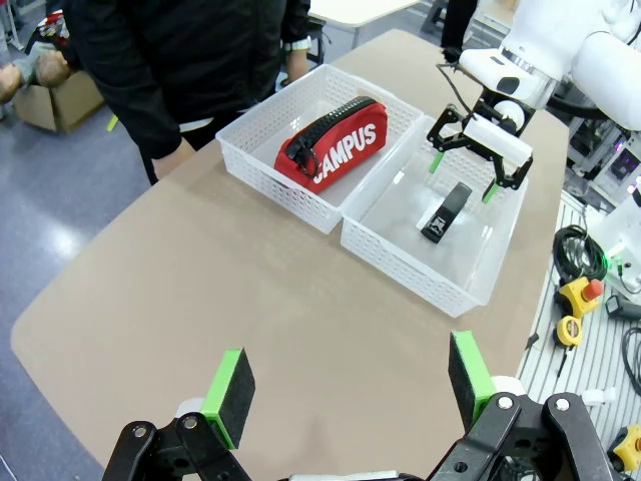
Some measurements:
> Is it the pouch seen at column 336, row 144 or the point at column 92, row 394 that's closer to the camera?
That's the point at column 92, row 394.
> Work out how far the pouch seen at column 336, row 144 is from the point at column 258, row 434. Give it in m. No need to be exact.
Straight line: 0.40 m.
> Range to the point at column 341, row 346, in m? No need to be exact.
It's 0.44 m away.
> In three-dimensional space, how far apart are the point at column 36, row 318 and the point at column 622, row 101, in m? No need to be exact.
It's about 0.77 m.
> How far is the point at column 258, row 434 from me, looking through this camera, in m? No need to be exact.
The depth is 0.36 m.
